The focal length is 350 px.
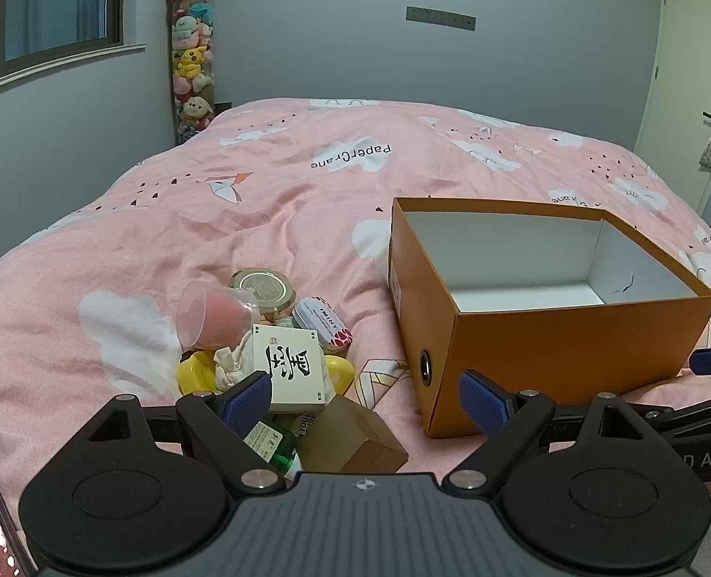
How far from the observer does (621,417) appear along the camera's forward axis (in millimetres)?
71

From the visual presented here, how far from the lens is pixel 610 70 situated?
5.309 ft

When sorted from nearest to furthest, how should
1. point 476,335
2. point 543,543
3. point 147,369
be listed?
point 543,543, point 476,335, point 147,369

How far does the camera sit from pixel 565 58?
5.404 ft

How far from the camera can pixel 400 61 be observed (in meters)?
1.816

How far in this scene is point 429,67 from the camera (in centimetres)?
182.4

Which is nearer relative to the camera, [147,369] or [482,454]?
[482,454]

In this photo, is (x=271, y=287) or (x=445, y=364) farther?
(x=271, y=287)

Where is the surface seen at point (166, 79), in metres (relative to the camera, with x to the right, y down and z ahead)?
(-1.164, -1.278, 1.669)

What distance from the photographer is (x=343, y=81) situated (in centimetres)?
190.9

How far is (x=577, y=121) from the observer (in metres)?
1.904

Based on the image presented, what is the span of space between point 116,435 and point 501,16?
96.71 inches

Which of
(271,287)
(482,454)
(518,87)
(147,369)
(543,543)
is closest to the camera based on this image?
(543,543)

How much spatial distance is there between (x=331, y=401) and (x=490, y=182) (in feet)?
1.945

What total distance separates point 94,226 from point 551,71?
250.0cm

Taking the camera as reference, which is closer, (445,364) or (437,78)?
(445,364)

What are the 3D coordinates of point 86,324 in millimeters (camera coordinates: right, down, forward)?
(-211, 27, 217)

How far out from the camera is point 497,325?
190 mm

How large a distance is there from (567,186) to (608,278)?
1.649 ft

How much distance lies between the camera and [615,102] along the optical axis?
1.756m

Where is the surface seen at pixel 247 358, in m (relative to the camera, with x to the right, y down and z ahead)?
(-0.084, 0.054, 0.266)

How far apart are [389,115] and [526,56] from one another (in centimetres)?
171.1

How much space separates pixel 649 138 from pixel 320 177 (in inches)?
103.13
